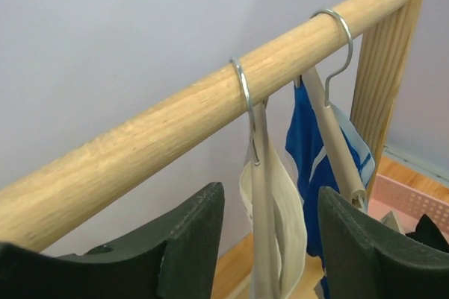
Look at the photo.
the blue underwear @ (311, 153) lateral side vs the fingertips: right
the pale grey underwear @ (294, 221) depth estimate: 22.0 cm
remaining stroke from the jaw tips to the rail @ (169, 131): 1.7 cm
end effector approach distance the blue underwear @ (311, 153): 17.3 cm
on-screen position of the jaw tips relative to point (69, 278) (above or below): above
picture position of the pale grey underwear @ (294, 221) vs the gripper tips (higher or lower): lower
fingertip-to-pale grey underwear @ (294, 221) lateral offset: 1.9 cm to the right
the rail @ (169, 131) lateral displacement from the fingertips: 4.4 cm to the left
